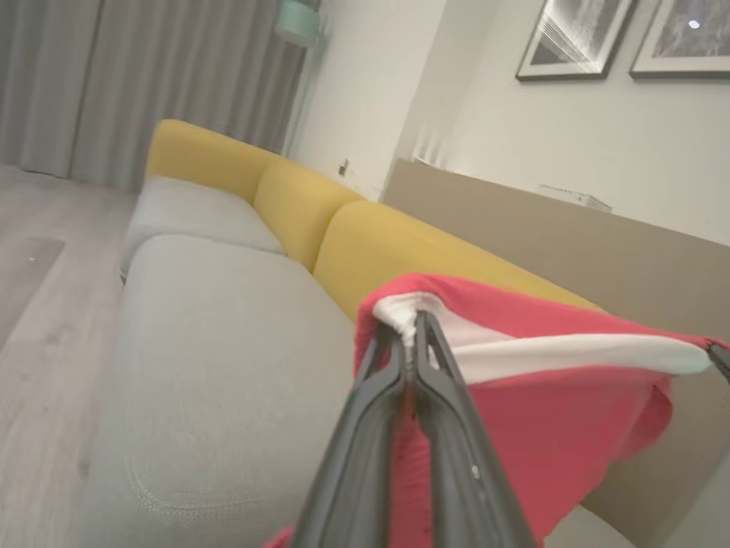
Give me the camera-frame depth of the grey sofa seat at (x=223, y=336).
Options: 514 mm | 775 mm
775 mm
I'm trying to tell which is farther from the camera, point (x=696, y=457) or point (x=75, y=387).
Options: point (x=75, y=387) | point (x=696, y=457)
point (x=75, y=387)
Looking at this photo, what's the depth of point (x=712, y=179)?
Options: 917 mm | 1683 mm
917 mm
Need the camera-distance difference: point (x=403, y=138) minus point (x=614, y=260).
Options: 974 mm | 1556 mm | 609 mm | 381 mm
974 mm
